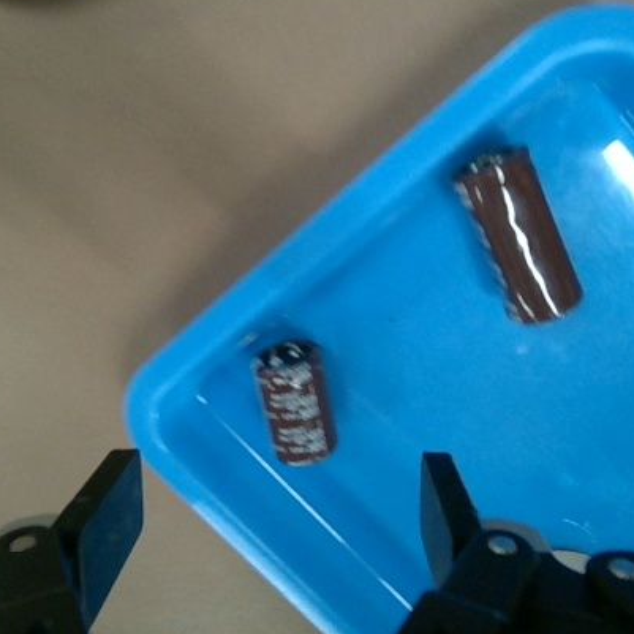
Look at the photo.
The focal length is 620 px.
Query: Can you tell which is nearer the fingertips, the tray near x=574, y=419 or the electrolytic capacitor near x=500, y=187? Answer in a sentence.
Result: Considering the tray and the electrolytic capacitor near x=500, y=187, the one nearest the gripper tips turns out to be the electrolytic capacitor.
